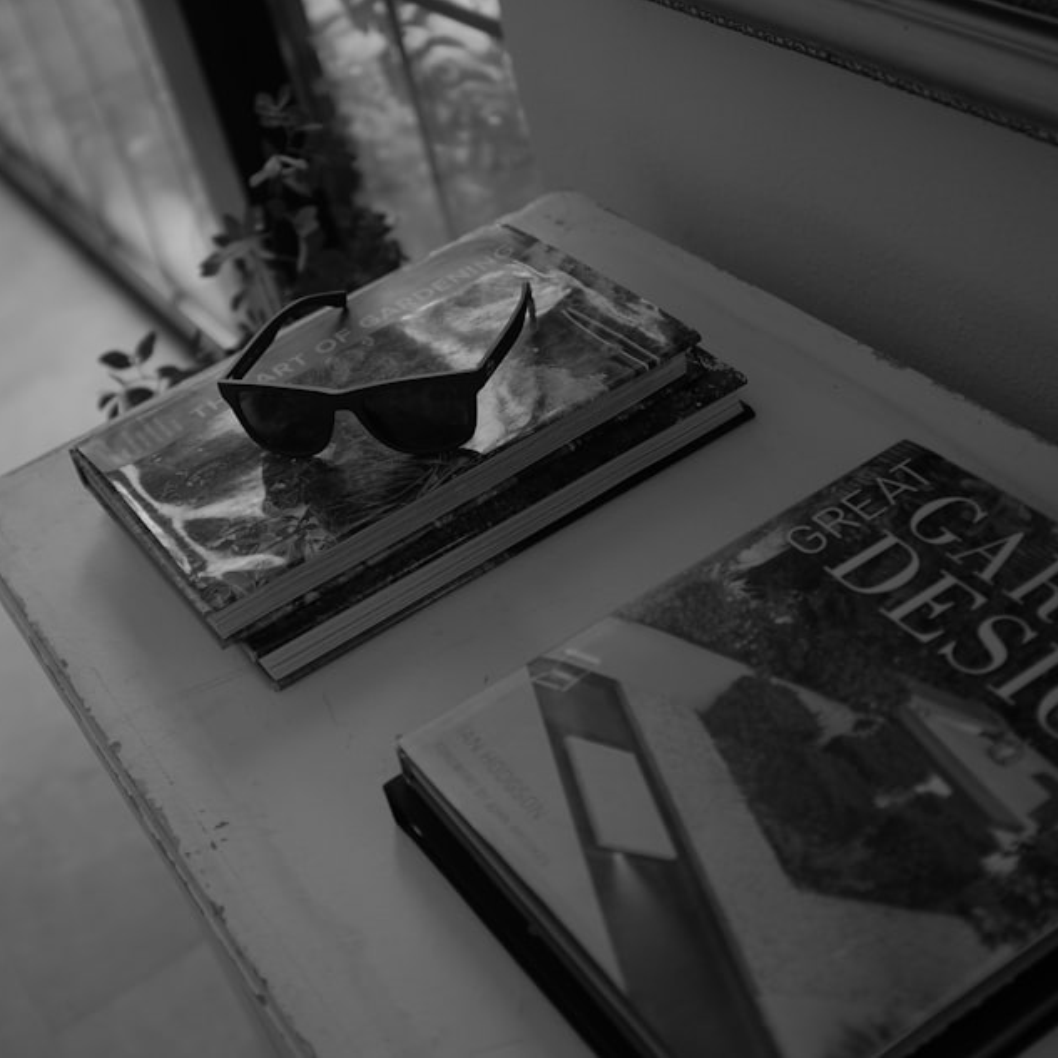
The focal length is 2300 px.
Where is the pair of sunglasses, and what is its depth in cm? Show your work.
Position in the image: (373, 401)
Opposite edges: (226, 401), (483, 385)
Size in the image = √((483 - 226)² + (401 - 385)²) = 257 px
Real size ≈ 13.0 cm
Distance from the camera = focal length · real size / size in the image = 2300 · 13.0 / 257 = 116.3 cm
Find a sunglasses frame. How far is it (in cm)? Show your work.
Position in the image: (360, 391)
Opposite edges: (223, 391), (507, 355)
Size in the image = √((507 - 223)² + (391 - 355)²) = 286 px
Real size ≈ 14.5 cm
Distance from the camera = focal length · real size / size in the image = 2300 · 14.5 / 286 = 116.6 cm
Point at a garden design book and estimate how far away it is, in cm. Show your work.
Position in the image: (366, 483)
Opposite edges: (131, 529), (657, 308)
Size in the image = √((657 - 131)² + (529 - 308)²) = 571 px
Real size ≈ 29.5 cm
Distance from the camera = focal length · real size / size in the image = 2300 · 29.5 / 571 = 118.8 cm
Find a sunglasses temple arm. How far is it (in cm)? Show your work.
Position in the image: (279, 325)
Opposite edges: (226, 371), (343, 291)
Size in the image = √((343 - 226)² + (371 - 291)²) = 142 px
Real size ≈ 7.7 cm
Distance from the camera = focal length · real size / size in the image = 2300 · 7.7 / 142 = 124.7 cm
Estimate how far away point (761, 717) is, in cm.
99.0
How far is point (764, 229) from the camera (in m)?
1.33
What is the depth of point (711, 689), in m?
1.01
